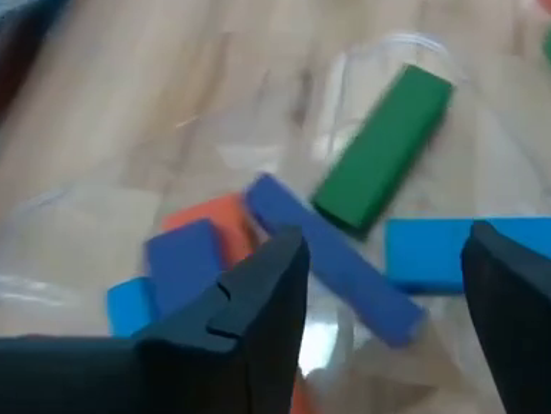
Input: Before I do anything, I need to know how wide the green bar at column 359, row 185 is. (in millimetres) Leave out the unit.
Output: 25
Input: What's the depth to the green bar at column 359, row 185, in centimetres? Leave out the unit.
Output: 17.9
